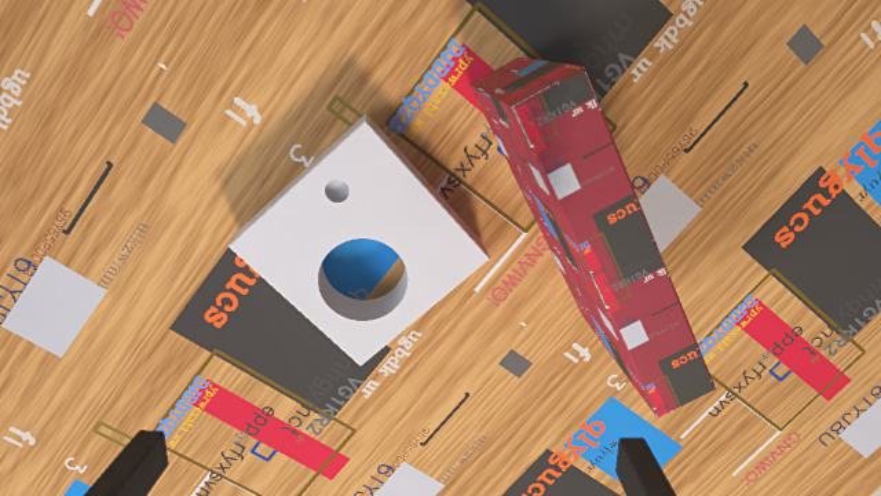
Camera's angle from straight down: 21 degrees
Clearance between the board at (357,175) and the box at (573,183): 2.3 cm
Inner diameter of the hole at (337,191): 0.8 cm
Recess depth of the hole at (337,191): 0.4 cm
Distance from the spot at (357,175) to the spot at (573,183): 7.9 cm
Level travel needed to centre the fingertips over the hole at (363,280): 0.9 cm
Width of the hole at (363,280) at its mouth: 3.3 cm
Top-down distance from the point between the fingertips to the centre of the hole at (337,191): 4.1 cm
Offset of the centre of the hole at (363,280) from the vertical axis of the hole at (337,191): 3.4 cm
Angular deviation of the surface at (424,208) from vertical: 90 degrees
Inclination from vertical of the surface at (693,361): 89 degrees
